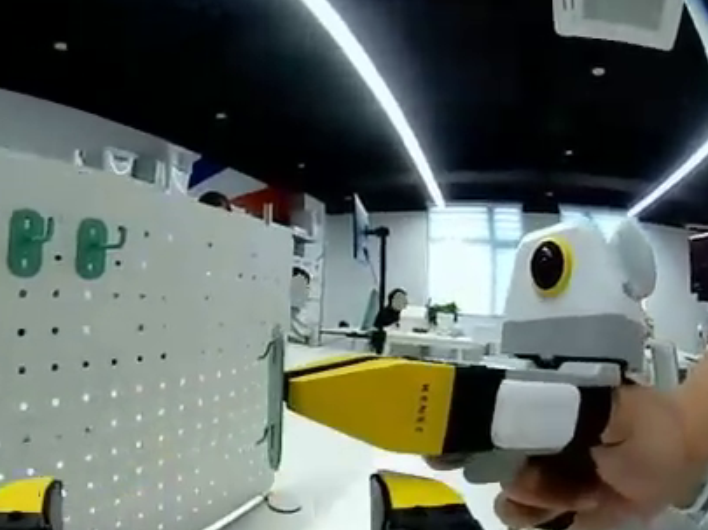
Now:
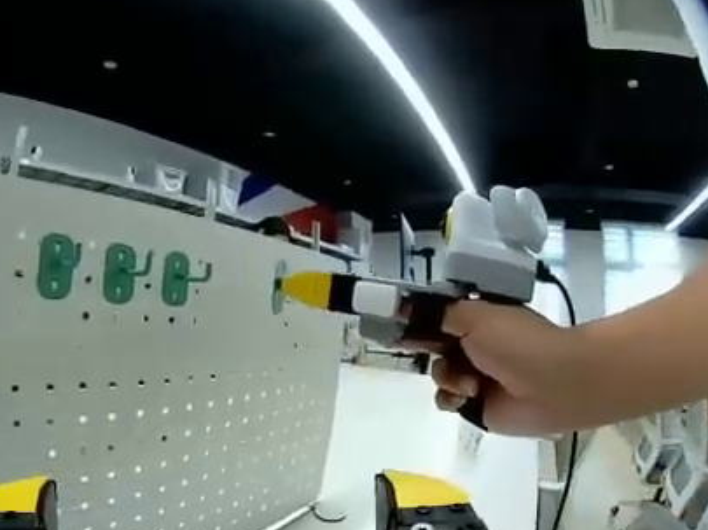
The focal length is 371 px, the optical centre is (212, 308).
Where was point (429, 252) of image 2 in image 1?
[383, 232]
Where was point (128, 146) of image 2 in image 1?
[76, 129]
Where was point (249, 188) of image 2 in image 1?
[199, 170]
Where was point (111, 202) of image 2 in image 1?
[16, 163]
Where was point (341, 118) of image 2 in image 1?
[295, 99]
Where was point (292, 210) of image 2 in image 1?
[243, 193]
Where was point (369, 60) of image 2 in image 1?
[326, 42]
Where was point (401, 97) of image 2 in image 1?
[357, 79]
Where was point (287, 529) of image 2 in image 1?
[243, 520]
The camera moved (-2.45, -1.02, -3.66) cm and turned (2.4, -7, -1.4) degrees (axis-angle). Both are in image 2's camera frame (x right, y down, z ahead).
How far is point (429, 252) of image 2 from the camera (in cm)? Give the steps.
Same point in image 1: (383, 232)
Lens distortion: too large to triangulate
Estimated depth ≈ 193.6 cm
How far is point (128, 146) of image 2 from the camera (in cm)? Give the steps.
Same point in image 1: (76, 129)
Lens distortion: too large to triangulate
Estimated depth ≈ 294.0 cm
